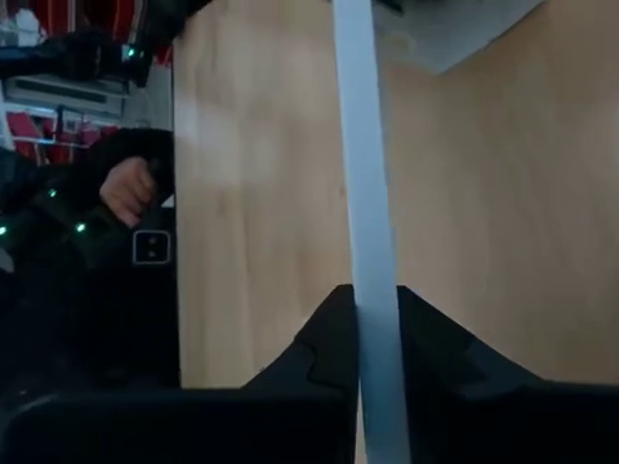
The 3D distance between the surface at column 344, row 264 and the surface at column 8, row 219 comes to 602 mm.
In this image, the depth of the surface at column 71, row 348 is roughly 607 mm.
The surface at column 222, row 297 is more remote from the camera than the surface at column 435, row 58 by 211 mm.
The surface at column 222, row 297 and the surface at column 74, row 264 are 379 mm apart.
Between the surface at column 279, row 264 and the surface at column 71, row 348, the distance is 474 mm.
